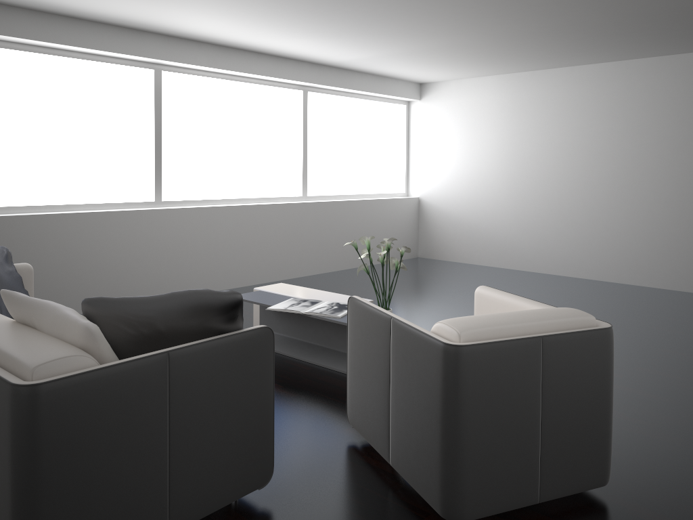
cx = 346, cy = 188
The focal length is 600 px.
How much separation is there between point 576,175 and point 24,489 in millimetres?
6581

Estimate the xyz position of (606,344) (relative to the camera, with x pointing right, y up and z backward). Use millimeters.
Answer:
(977, -586, -2243)

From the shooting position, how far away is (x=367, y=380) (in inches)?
102

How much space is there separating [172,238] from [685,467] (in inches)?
177

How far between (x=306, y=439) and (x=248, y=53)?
4.48m

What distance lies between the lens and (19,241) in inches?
186

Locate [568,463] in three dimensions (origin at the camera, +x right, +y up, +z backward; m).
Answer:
(0.82, -1.01, -2.19)

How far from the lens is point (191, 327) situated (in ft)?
6.87

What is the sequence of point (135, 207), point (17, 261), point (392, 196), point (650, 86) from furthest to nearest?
point (392, 196)
point (650, 86)
point (135, 207)
point (17, 261)

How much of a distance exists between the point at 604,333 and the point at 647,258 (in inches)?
192

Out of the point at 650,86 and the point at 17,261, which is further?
the point at 650,86

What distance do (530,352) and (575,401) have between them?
0.96ft

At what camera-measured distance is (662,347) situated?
4272mm

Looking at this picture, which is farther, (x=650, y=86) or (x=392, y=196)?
(x=392, y=196)

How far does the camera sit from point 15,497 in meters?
1.61

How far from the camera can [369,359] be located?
8.48 ft

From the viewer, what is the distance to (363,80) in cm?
766

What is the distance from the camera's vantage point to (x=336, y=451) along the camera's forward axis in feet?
8.67

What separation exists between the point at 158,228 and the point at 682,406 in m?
4.38

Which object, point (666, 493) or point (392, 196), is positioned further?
point (392, 196)

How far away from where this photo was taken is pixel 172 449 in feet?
6.35

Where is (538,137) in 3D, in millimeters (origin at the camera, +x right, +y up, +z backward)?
(2369, 634, -7356)

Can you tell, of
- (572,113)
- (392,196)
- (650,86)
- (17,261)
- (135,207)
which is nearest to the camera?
(17,261)
